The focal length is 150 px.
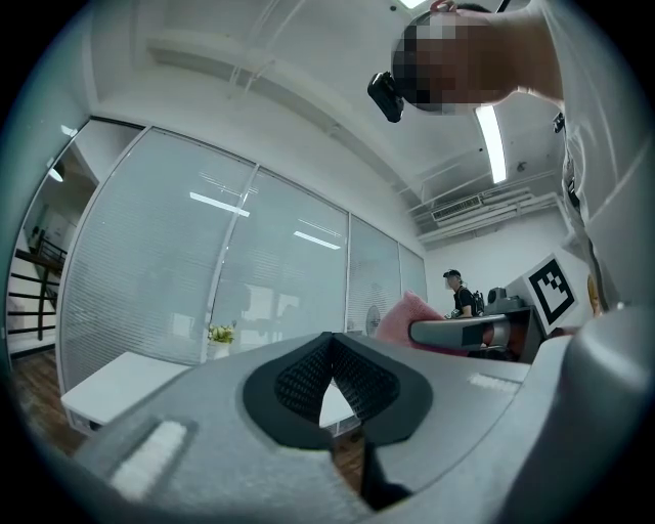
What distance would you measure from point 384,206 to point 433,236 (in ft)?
4.72

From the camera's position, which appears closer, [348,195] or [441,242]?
[348,195]

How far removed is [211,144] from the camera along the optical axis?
991mm

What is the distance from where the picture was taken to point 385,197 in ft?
8.50

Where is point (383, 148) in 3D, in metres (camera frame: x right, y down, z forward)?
(0.878, -1.733, 2.065)

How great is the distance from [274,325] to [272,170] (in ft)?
4.55

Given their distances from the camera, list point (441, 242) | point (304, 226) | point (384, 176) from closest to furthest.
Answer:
point (304, 226), point (384, 176), point (441, 242)

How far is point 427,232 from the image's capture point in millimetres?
3014

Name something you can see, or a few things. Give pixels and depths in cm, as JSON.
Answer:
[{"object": "cloth", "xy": [401, 317], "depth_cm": 16.3}]

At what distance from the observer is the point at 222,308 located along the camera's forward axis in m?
0.86

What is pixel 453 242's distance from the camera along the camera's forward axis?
2794mm

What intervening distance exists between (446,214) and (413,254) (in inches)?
38.99

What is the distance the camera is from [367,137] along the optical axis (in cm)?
193.8

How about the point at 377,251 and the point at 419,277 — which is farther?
the point at 419,277

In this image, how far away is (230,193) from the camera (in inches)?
41.62

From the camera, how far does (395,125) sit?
1.69 m

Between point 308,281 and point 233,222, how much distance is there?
2.491 ft

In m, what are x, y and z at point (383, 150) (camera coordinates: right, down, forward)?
(0.887, -1.720, 2.099)
